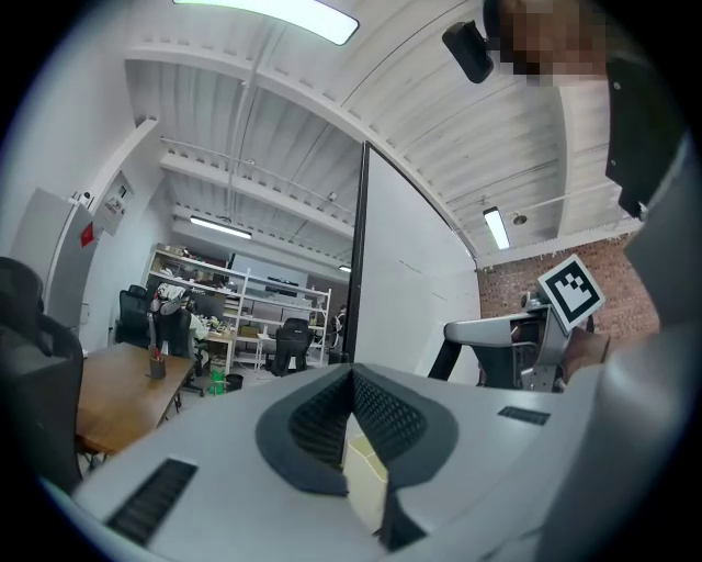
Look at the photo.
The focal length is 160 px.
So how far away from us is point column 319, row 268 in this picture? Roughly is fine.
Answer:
Approx. 5.3 metres
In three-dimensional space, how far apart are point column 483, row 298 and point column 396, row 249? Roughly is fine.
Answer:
Approx. 4.1 metres
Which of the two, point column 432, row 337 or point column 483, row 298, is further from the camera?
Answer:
Point column 483, row 298
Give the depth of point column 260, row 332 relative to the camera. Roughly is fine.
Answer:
Approx. 3.7 metres
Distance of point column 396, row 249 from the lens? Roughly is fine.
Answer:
Approx. 0.4 metres
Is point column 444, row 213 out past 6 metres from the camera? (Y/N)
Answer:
N
